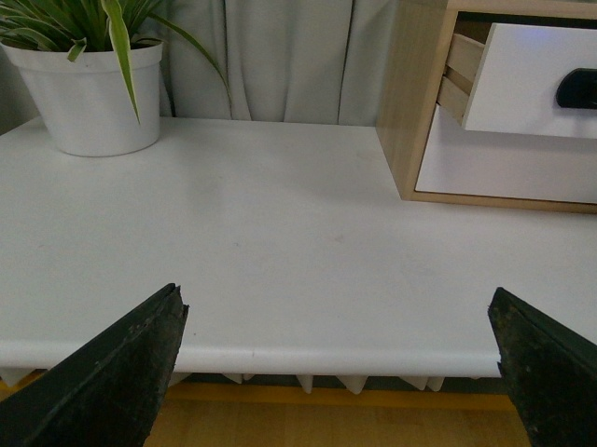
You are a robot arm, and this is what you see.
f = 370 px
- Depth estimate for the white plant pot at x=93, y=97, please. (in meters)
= 0.444
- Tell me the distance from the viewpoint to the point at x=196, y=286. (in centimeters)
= 30.7
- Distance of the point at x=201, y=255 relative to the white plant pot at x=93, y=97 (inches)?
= 10.3
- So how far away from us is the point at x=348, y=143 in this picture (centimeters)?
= 60.1
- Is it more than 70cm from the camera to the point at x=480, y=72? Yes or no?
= no
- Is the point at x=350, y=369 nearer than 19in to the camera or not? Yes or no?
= yes
